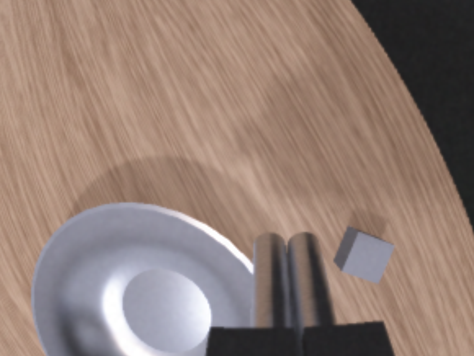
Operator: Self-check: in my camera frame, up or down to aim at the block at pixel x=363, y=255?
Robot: down
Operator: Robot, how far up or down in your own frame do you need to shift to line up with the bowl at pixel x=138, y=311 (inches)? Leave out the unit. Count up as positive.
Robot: -4.2
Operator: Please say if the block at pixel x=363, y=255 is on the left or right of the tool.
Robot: right
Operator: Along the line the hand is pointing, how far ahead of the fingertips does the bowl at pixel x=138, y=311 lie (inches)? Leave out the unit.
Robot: 1.9
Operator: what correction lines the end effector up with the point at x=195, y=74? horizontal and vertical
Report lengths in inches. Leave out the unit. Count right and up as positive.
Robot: -2.4, 2.2
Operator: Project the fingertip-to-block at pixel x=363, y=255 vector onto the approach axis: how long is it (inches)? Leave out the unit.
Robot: 1.9
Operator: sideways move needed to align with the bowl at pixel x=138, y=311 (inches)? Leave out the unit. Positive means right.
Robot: -4.2
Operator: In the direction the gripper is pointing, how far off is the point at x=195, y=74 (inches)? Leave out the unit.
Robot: 5.2
